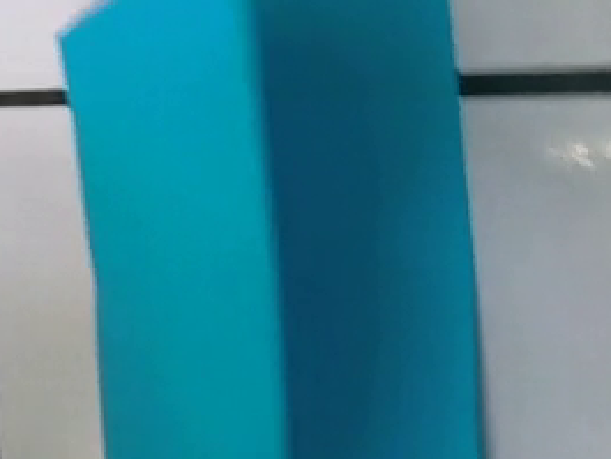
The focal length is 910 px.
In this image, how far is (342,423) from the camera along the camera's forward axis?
0.493 feet

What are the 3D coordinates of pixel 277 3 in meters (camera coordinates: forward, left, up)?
(0.145, 0.004, 0.036)

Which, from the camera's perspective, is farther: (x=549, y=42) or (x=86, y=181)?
(x=86, y=181)

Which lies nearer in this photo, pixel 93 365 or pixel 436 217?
pixel 436 217

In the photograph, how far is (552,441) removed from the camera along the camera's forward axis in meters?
0.138

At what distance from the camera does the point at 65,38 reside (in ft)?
0.635

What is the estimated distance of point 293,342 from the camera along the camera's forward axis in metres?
0.149

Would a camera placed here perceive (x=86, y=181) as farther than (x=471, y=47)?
Yes

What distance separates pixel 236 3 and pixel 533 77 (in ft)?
0.159

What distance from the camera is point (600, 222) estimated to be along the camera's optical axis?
0.128 m

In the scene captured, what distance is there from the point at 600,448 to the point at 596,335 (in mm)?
17

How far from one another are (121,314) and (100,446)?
0.130 ft

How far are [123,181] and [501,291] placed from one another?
0.264 feet

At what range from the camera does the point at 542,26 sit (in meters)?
0.129

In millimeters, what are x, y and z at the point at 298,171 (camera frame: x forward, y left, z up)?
(146, 1, 9)

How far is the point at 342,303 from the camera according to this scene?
147 millimetres

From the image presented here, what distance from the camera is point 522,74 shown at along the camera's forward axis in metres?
0.132

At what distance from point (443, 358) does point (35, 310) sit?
4.54 inches

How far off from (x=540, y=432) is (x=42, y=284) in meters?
0.127

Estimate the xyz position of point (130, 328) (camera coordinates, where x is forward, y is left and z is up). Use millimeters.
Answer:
(189, 36, -20)

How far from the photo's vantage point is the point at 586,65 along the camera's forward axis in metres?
0.126
